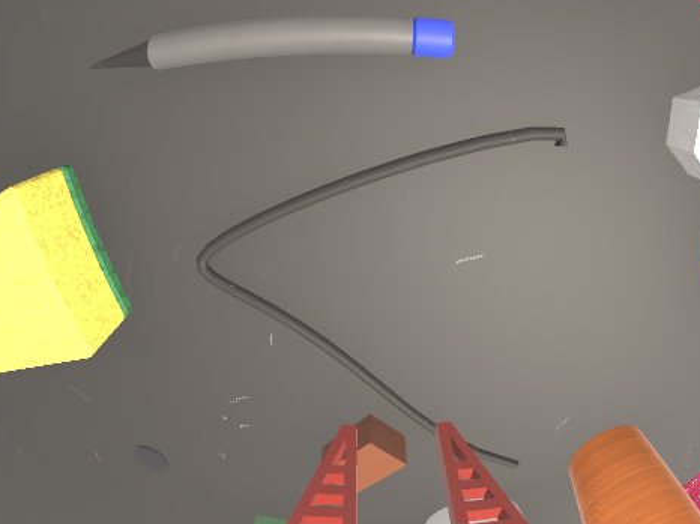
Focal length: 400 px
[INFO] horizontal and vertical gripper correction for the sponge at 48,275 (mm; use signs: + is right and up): -117, +57
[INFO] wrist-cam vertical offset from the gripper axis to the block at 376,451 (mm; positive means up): -34
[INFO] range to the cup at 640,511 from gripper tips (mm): 126
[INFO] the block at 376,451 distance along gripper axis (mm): 18
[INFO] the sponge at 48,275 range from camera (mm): 103
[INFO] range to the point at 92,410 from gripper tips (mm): 178
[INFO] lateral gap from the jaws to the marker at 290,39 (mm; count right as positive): -30
